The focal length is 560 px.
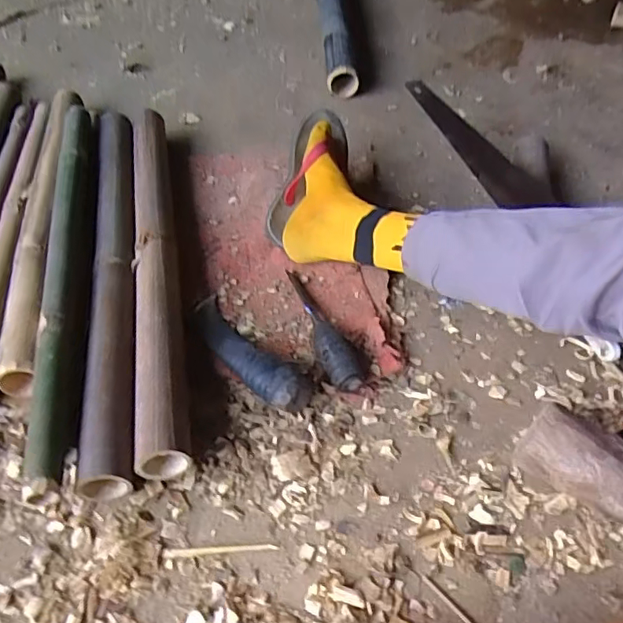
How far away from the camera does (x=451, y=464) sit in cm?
53.9

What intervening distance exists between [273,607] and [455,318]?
14.61 inches

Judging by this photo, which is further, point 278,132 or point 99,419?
point 278,132

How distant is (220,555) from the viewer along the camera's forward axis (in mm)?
486

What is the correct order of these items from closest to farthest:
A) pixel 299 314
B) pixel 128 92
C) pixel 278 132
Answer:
pixel 299 314, pixel 278 132, pixel 128 92

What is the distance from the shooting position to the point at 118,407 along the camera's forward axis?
53.1cm

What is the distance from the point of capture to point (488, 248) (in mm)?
547

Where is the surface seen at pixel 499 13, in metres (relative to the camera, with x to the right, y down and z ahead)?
(0.420, -0.666, 1.246)

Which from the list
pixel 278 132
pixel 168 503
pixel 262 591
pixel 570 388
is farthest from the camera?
pixel 278 132

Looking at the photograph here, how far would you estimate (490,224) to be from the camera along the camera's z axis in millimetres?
556

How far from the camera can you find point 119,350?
1.874ft

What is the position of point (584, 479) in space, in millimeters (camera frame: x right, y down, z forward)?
(231, 143, 473)

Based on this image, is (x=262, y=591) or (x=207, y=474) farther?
(x=207, y=474)

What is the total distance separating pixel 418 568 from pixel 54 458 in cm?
32.7

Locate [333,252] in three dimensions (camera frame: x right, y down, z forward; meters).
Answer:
(0.026, -0.073, 0.681)

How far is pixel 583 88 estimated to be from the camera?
3.315 ft

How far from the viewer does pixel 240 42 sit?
1.275 m

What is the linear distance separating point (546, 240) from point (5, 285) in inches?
22.86

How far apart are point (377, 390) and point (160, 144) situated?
1.746 feet

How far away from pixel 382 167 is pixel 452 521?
0.566 meters

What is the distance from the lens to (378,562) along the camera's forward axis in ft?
1.560

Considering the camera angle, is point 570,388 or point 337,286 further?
point 337,286

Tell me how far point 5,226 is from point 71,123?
0.218 meters
